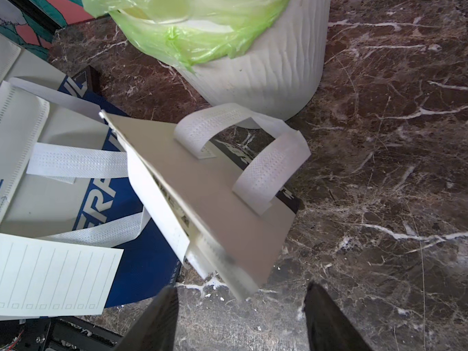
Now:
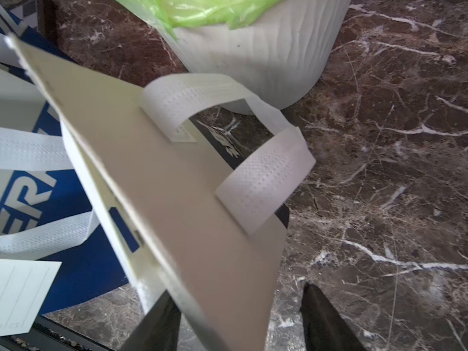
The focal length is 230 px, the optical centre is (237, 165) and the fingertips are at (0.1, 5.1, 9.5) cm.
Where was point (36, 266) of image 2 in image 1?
[107, 252]
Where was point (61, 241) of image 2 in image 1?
[122, 235]
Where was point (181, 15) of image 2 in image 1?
[196, 56]
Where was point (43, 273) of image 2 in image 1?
[111, 258]
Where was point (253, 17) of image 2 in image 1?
[246, 46]
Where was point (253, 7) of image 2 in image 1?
[244, 40]
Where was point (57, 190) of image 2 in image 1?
[116, 200]
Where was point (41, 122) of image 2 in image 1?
[106, 143]
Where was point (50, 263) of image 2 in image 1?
[116, 250]
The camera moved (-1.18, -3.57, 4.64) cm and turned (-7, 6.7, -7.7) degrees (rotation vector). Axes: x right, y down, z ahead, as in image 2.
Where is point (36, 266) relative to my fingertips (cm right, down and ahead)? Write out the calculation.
In image 1: (107, 252)
Lens distortion: small
Corrected for the turn = (107, 252) rotated by (7, -6.7, 7.7) degrees = (65, 206)
Shift in y = 206 − 266 = -60 px
Pixels from centre = 206 − 165 = 41 px
Depth = (focal length × move down − pixels from centre × move ahead) / shift = (230 × (-3.57) − 41 × 4.64) / (-60) = (-821.1 − 190.24) / (-60) = -1011.34 / (-60) = 16.9 cm
Right of the camera ≈ -14.8 cm
Down from the camera ≈ 6.9 cm
Offset = (right, down, depth) − fingertips = (-14.8, 6.9, 16.9) − (0.1, 5.1, 9.5) = (-14.9, 1.8, 7.4) cm
Would closing now pinch that exact spot? no
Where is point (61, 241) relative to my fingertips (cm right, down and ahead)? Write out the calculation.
In image 1: (122, 235)
Lens distortion: small
Corrected for the turn = (122, 235) rotated by (7, -6.7, 7.7) degrees = (83, 191)
Shift in y = 191 − 241 = -50 px
Pixels from centre = 191 − 165 = 26 px
Depth = (focal length × move down − pixels from centre × move ahead) / shift = (230 × (-3.57) − 26 × 4.64) / (-50) = (-821.1 − 120.64) / (-50) = -941.74 / (-50) = 18.8 cm
Right of the camera ≈ -14.4 cm
Down from the camera ≈ 5.8 cm
Offset = (right, down, depth) − fingertips = (-14.4, 5.8, 18.8) − (0.1, 5.1, 9.5) = (-14.5, 0.7, 9.3) cm
Would closing now pinch that exact spot? no
